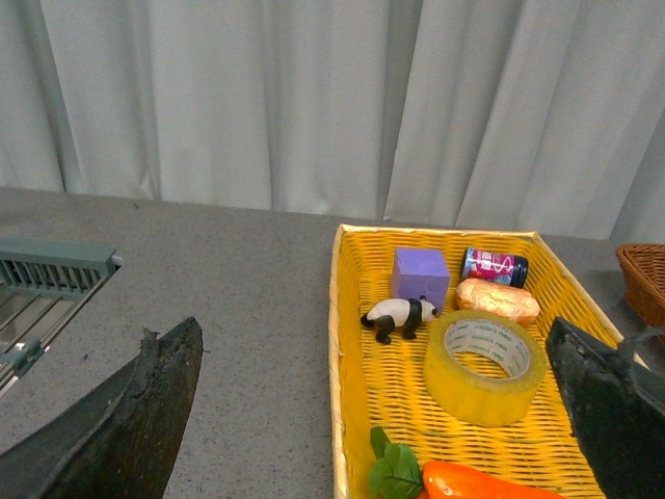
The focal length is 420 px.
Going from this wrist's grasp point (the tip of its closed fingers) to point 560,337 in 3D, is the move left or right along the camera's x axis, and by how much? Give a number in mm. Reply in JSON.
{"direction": "right", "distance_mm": 42}

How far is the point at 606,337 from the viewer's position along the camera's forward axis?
42.2cm

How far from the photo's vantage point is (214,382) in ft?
1.396

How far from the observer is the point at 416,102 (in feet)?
1.968

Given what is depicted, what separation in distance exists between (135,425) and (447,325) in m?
0.394

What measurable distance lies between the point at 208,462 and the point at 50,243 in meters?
0.455

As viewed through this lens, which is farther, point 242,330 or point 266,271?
point 266,271

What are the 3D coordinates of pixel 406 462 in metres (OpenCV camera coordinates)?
(0.057, 0.156, 0.312)

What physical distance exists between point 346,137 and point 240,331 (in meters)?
0.348

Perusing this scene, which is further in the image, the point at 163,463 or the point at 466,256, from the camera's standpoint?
the point at 466,256

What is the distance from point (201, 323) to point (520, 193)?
21.10 inches

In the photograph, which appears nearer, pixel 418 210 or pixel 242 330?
pixel 242 330

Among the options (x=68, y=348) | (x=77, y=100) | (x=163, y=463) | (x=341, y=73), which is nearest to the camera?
(x=163, y=463)

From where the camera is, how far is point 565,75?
58.9 centimetres

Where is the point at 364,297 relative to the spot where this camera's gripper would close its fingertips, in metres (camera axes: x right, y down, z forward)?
(0.032, 0.036, 0.439)

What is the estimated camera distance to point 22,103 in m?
0.674

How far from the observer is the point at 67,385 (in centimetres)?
41.8

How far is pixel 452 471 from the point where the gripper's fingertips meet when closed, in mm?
267

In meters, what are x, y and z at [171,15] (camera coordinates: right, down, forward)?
(-0.229, -0.345, 0.588)

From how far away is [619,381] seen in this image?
77 mm

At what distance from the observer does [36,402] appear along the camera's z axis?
39.9cm

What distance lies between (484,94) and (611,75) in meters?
0.172

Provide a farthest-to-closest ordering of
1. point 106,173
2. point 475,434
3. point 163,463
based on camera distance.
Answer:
point 106,173, point 475,434, point 163,463

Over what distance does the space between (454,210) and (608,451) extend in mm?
665

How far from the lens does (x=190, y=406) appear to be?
0.303 feet

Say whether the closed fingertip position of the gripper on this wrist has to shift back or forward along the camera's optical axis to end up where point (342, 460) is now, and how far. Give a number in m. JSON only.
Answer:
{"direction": "forward", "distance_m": 0.182}

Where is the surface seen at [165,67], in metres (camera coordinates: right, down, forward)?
(-0.253, -0.289, 0.628)
